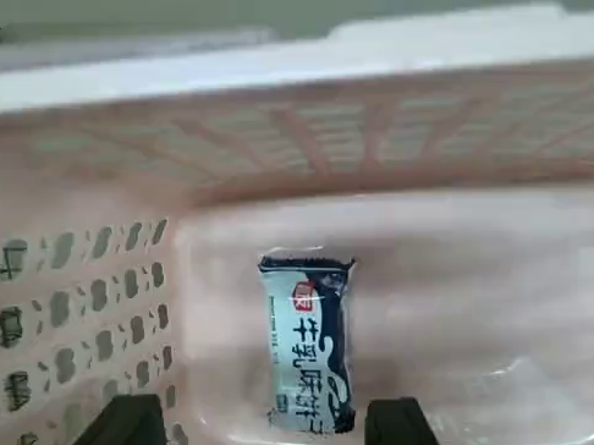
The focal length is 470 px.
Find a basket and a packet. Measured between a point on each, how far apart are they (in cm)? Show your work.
Basket: at (540, 329), depth ≈ 24.1 cm
Packet: at (308, 344), depth ≈ 23.6 cm
Difference across the image ≈ 11.9 cm
Depth difference = 24.1 - 23.6 = 0.5 cm
Straight-line distance = √(difference across the image² + depth difference²) = √(11.9² + 0.5²) = 11.9 cm
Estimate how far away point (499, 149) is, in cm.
18.6
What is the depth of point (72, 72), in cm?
8.6
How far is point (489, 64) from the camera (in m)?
0.079
